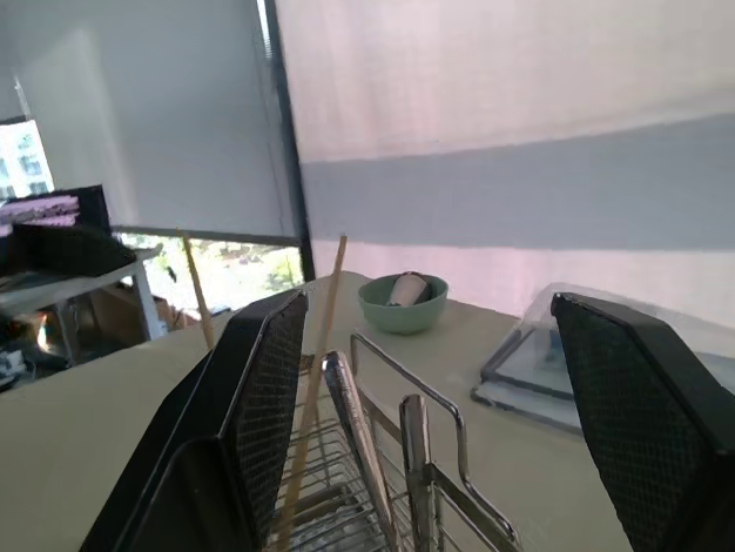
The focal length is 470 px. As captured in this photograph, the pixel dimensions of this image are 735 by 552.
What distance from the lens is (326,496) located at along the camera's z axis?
36.8 cm

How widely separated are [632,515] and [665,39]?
2.412ft

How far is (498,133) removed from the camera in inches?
32.16

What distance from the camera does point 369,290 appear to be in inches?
29.08

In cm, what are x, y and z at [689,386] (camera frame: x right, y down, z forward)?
(4.5, 1.5, 6.4)

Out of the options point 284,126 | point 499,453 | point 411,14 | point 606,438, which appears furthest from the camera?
point 284,126

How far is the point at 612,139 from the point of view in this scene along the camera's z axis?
0.694 metres

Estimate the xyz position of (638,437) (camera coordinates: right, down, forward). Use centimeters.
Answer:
(4.1, 2.5, 7.1)

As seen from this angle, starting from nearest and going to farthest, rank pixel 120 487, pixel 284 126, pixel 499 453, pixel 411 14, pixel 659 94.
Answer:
pixel 120 487 < pixel 499 453 < pixel 659 94 < pixel 411 14 < pixel 284 126

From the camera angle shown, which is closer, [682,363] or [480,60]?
[682,363]

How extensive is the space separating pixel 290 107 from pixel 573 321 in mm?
1170

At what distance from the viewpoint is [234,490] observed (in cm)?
6.2

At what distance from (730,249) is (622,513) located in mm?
727

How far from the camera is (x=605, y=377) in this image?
3.19 inches

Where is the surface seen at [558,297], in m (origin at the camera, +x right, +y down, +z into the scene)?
(0.042, 0.005, 0.102)

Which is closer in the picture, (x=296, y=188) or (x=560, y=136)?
(x=560, y=136)

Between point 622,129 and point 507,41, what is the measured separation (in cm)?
23.5

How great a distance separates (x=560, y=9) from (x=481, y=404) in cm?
59.4

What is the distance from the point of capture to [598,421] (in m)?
0.083

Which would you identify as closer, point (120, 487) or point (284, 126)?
point (120, 487)

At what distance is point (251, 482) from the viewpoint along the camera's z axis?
2.56 inches

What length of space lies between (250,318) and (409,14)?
933 mm

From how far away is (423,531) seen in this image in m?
0.217
